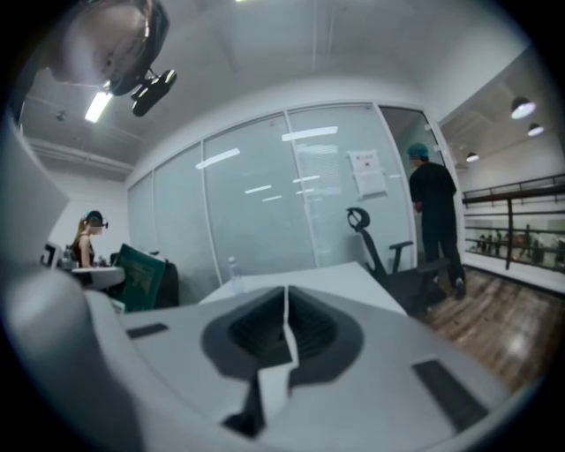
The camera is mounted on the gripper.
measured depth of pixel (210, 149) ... 1.40 meters
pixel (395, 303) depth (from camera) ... 0.37 meters
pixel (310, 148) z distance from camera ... 1.23 meters
